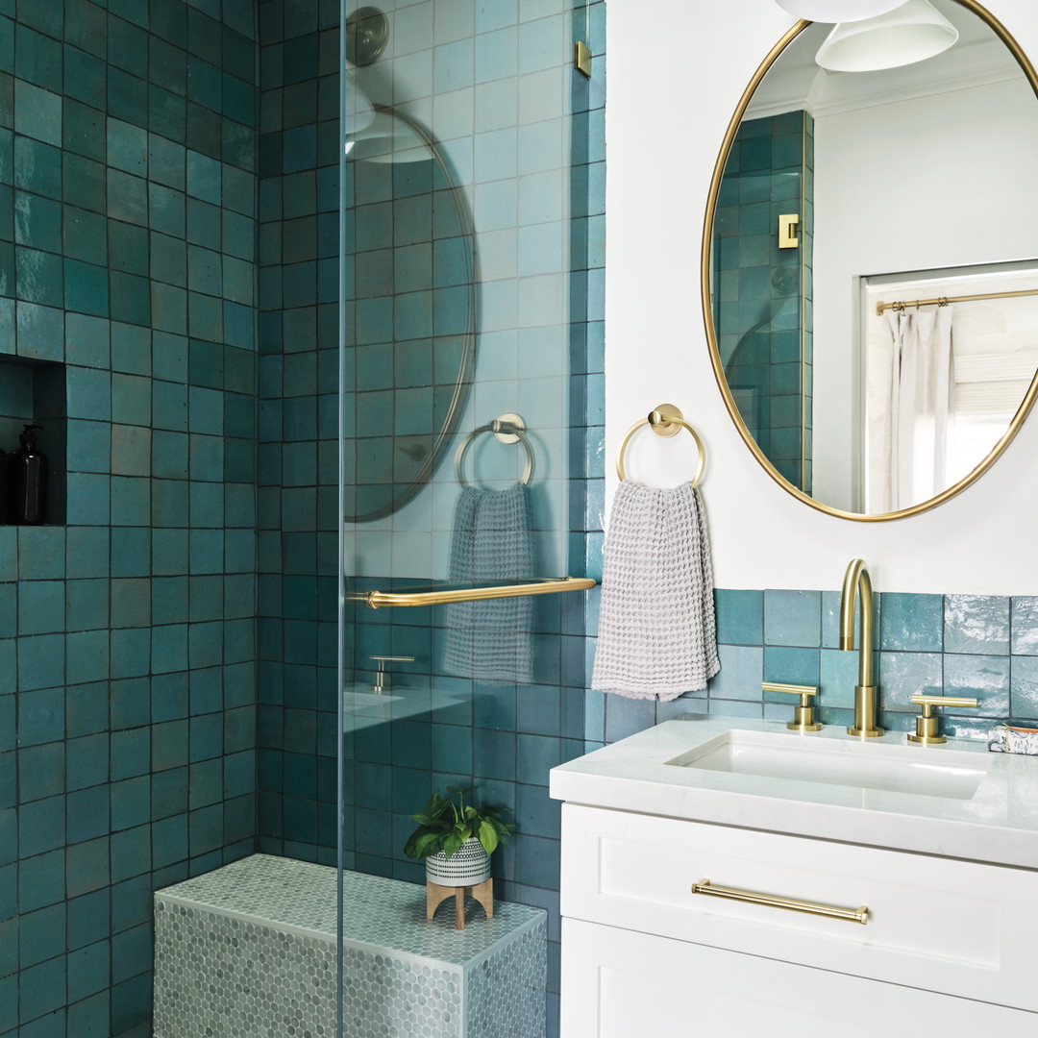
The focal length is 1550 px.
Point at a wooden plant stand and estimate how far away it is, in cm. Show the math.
Pixel: (458, 898)
Edge pixels: (426, 900), (493, 898)
Apparent size = √((493 - 426)² + (900 - 898)²) = 67 px
Actual size ≈ 11.6 cm
Distance = focal length × actual size / apparent size = 1550 × 11.6 / 67 = 268.4 cm
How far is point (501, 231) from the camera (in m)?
2.761
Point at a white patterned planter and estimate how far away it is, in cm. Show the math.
Pixel: (458, 866)
Edge pixels: (426, 874), (489, 858)
Apparent size = √((489 - 426)² + (874 - 858)²) = 65 px
Actual size ≈ 11.2 cm
Distance = focal length × actual size / apparent size = 1550 × 11.2 / 65 = 267.1 cm
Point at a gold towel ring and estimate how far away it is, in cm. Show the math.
Pixel: (664, 428)
Edge pixels: (627, 431), (702, 441)
Apparent size = √((702 - 627)² + (441 - 431)²) = 76 px
Actual size ≈ 14.2 cm
Distance = focal length × actual size / apparent size = 1550 × 14.2 / 76 = 289.6 cm
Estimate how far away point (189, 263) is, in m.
3.499
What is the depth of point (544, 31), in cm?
290.0
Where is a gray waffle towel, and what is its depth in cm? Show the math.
Pixel: (656, 595)
Edge pixels: (652, 697), (658, 489)
Apparent size = √((658 - 652)² + (697 - 489)²) = 208 px
Actual size ≈ 38.4 cm
Distance = focal length × actual size / apparent size = 1550 × 38.4 / 208 = 286.2 cm
